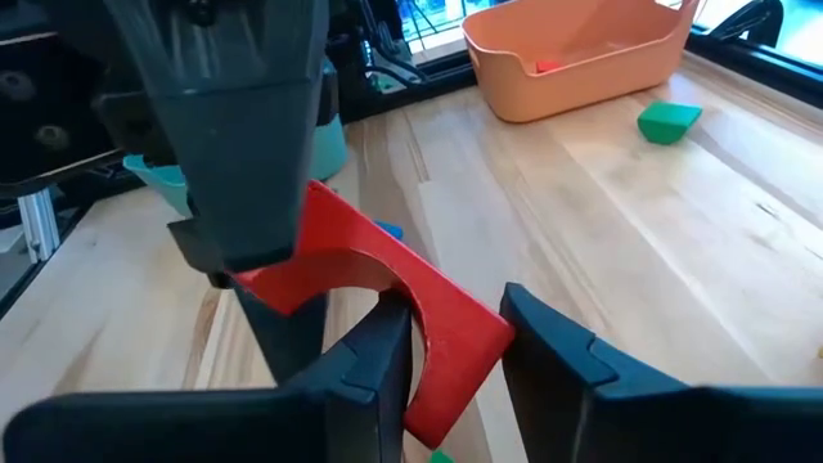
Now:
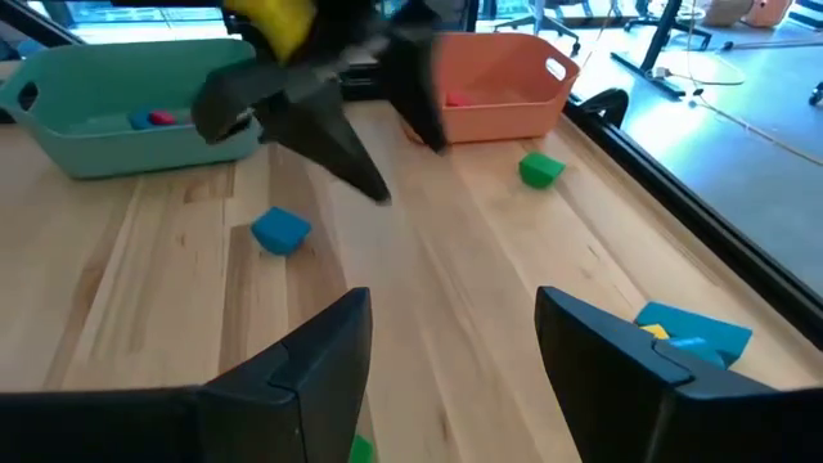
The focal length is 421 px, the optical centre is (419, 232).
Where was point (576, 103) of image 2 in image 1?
[704, 32]
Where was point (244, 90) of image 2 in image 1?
moved
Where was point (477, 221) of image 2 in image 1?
[595, 198]
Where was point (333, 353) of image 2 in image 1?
on the gripper
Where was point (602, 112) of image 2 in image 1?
[744, 34]
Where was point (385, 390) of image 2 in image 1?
[505, 415]
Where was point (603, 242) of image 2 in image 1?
[779, 195]
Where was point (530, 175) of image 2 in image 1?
[655, 131]
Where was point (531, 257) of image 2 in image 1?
[674, 231]
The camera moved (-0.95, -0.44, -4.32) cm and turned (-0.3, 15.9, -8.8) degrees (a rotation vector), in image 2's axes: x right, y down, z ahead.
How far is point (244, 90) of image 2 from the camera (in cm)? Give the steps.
In image 1: it moved, so can't triangulate
Depth: about 17.8 cm
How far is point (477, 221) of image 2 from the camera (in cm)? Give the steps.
In image 1: (595, 198)
Lens distortion: small
Without the rotation = (595, 198) rotated by (0.3, -15.9, 8.8) degrees = (473, 215)
Shift in y = 215 - 221 = -6 px, too small to triangulate
Depth: about 37.9 cm
